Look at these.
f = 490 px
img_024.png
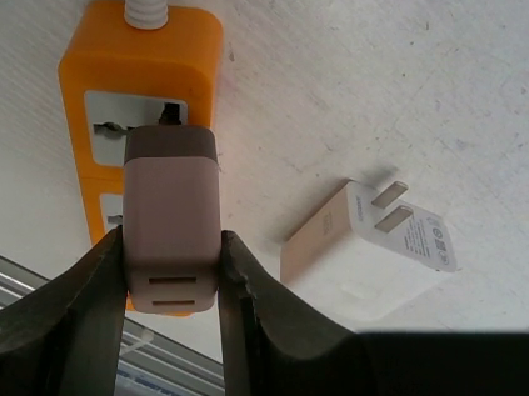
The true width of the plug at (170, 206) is 0.025 m.
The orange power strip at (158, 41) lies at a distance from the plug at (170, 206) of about 0.054 m.
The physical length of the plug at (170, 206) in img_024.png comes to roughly 0.057 m.
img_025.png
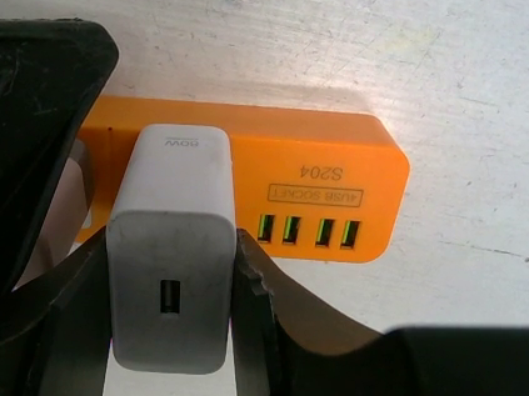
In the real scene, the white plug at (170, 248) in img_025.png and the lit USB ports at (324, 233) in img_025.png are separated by 0.081 m, point to point.
